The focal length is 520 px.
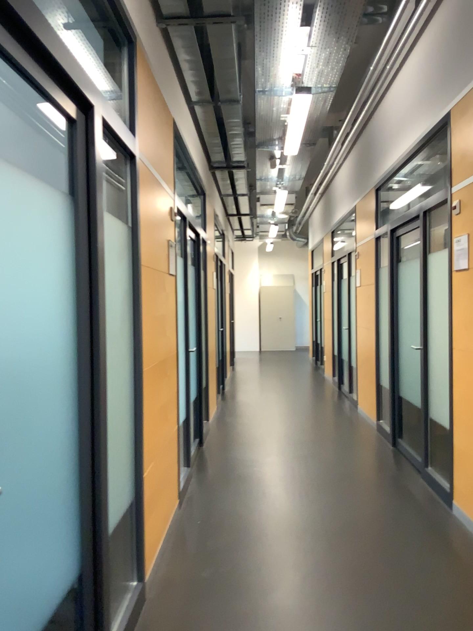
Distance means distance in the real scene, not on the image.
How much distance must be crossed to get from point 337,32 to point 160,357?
258 centimetres

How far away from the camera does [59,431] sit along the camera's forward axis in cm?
157

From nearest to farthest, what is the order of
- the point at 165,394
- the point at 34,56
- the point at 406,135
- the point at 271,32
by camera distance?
the point at 34,56 → the point at 165,394 → the point at 271,32 → the point at 406,135

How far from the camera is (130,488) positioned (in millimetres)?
2352

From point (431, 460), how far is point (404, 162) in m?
2.37

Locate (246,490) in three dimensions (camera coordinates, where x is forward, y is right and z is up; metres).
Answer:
(3.82, 0.06, -1.29)

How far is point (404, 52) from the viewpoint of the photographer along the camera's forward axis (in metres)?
4.17

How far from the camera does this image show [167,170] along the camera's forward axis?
3.34 meters

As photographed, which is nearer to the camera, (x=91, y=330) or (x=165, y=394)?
(x=91, y=330)

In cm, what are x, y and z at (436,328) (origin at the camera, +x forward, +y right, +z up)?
(381, 145, -10)

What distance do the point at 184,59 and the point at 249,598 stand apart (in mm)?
3457

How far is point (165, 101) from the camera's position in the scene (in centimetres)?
338

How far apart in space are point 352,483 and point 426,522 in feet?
2.45

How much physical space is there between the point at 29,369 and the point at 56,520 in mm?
499

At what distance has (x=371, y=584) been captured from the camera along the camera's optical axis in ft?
8.40

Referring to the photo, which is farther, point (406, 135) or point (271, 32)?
point (406, 135)

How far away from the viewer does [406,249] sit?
4.31 meters

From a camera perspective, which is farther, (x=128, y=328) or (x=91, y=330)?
(x=128, y=328)

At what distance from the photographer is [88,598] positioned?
1791 millimetres

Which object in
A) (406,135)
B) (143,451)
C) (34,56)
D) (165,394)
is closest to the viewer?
(34,56)

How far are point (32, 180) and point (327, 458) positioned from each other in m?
3.73

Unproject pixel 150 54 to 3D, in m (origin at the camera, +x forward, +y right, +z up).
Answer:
(3.21, -0.54, 1.59)

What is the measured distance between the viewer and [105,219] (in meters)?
2.28
